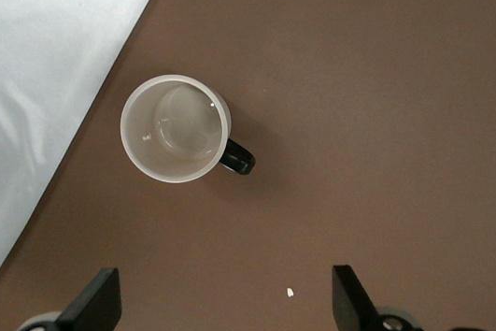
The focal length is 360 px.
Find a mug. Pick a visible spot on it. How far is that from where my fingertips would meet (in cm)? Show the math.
Where the fingertips would meet: pixel (226, 271), depth: about 16.4 cm
Mug: pixel (175, 122), depth: about 40.0 cm
Forward = object depth - fingertip depth = 40.0 - 16.4 = 23.6 cm
Right of the fingertips: about -7.3 cm
Down from the fingertips: about -8.0 cm
Straight-line distance = sqrt(forward^2 + right^2 + down^2) = sqrt(23.6^2 + (-7.3)^2 + (-8.0)^2) = 26.0 cm
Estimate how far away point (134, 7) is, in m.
0.386
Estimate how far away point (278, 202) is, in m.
0.406
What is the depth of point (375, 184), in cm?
39.9
